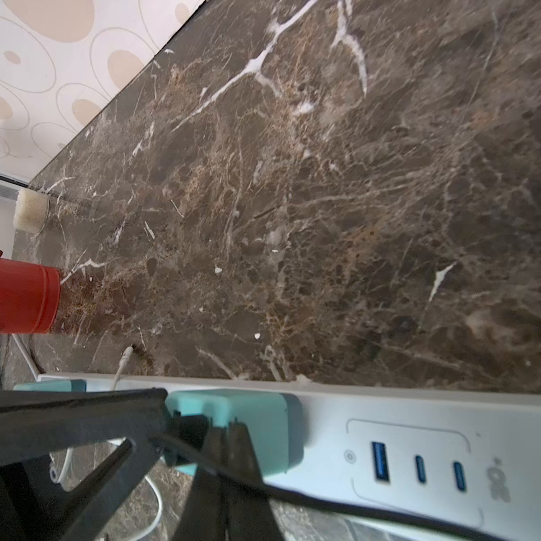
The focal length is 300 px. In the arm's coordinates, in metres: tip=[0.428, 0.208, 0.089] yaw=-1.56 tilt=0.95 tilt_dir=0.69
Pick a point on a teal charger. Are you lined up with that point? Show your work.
Teal charger: at (270, 412)
Going straight down, the gripper lands at: (283, 422)
Error right in the picture ~ -0.004 m
Error up in the picture ~ 0.003 m
Picture right, in the arm's axes = (cos(yaw), sin(yaw)) = (cos(-1.56), sin(-1.56)) = (0.011, -1.000)
Picture up, in the arm's axes = (-sin(yaw), cos(yaw)) = (1.000, 0.011)
Move = error right * picture right + error up * picture up = -0.004 * (0.011, -1.000) + 0.003 * (1.000, 0.011) = (0.003, 0.004) m
New position = tip + move = (0.428, 0.208) + (0.003, 0.004) = (0.431, 0.212) m
Distance to move = sqrt(0.003**2 + 0.004**2) = 0.005 m
Lined up (within 0.02 m)? 0.005 < 0.02, so yes
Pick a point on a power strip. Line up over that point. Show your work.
Power strip: at (522, 466)
Going straight down, the gripper lands at: (283, 422)
Error right in the picture ~ 0.068 m
Error up in the picture ~ -0.005 m
Picture right, in the arm's axes = (cos(yaw), sin(yaw)) = (cos(-1.56), sin(-1.56)) = (0.011, -1.000)
Picture up, in the arm's axes = (-sin(yaw), cos(yaw)) = (1.000, 0.011)
Move = error right * picture right + error up * picture up = 0.068 * (0.011, -1.000) + (-0.005) * (1.000, 0.011) = (-0.004, -0.068) m
New position = tip + move = (0.428, 0.208) + (-0.004, -0.068) = (0.424, 0.140) m
Distance to move = sqrt((-0.004)**2 + (-0.068)**2) = 0.068 m
Lined up before moving (within 0.02 m)? 0.068 >= 0.02, so no
